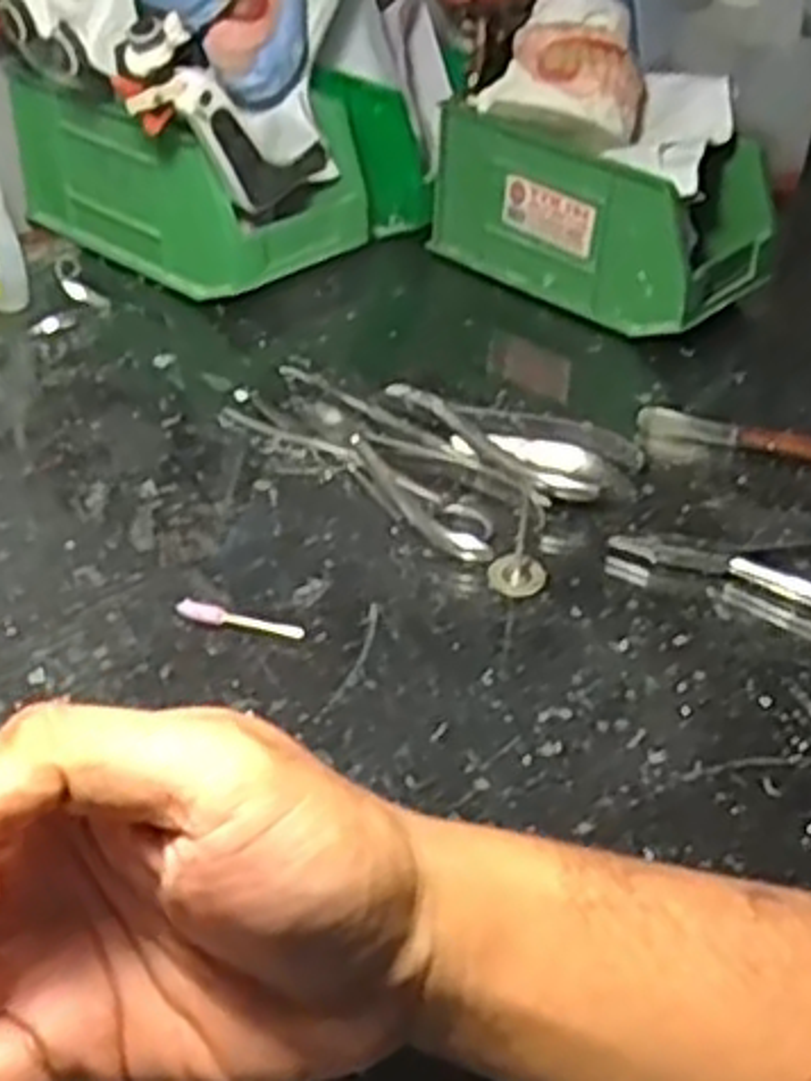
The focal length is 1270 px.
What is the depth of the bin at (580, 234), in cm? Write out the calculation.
Edge pixels: (433, 201), (771, 242)
True size ≈ 18.7 cm
Size in the image = √((771 - 433)² + (242 - 201)²) = 340 px
Distance from the camera = focal length × true size / size in the image = 1270 × 18.7 / 340 = 69.8 cm
